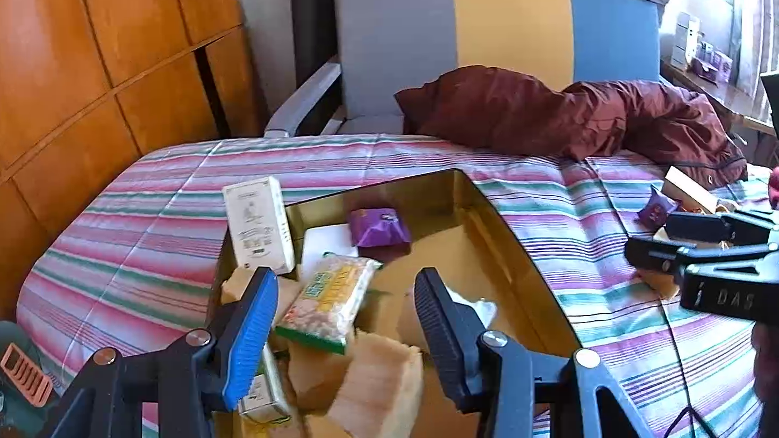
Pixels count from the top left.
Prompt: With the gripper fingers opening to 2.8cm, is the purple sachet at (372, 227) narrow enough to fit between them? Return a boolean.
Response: false

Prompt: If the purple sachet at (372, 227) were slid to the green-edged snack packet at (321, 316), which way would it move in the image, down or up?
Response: down

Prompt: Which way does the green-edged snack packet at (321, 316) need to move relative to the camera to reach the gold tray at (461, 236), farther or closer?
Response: farther

